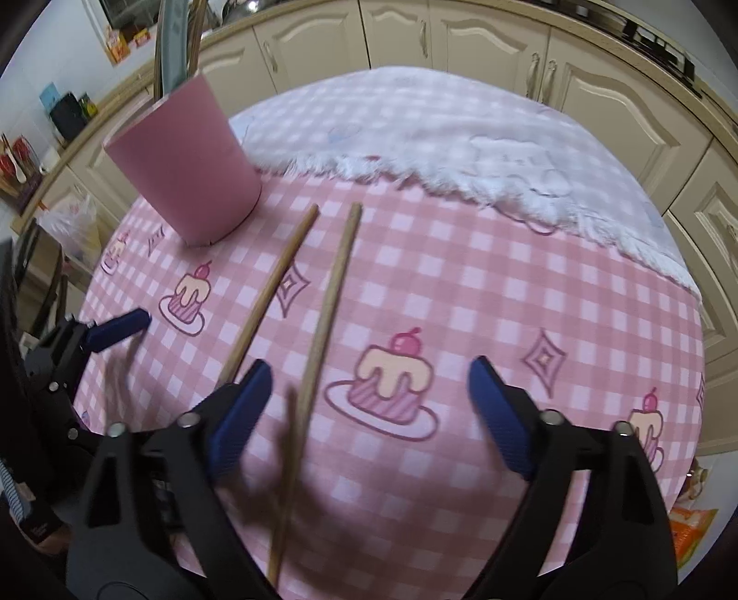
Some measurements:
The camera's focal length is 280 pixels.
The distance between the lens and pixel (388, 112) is 224mm.
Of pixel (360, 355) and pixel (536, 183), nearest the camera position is pixel (360, 355).
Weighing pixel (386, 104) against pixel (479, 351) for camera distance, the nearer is pixel (479, 351).
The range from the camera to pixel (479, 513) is 91mm.
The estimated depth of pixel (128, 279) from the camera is 187mm.
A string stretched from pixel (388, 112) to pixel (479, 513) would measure 293mm.
